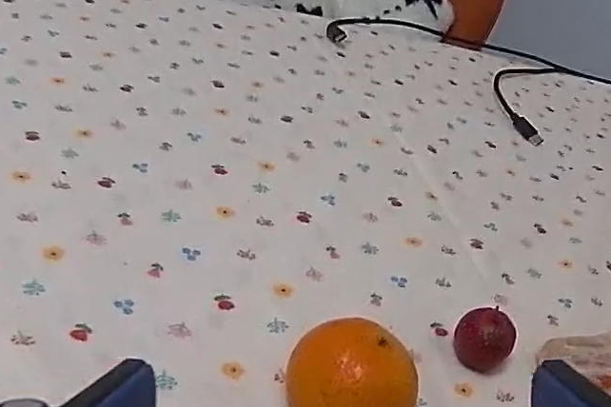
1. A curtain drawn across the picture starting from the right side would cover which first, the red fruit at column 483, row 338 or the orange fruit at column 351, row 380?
the red fruit
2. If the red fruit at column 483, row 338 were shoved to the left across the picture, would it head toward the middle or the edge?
the middle
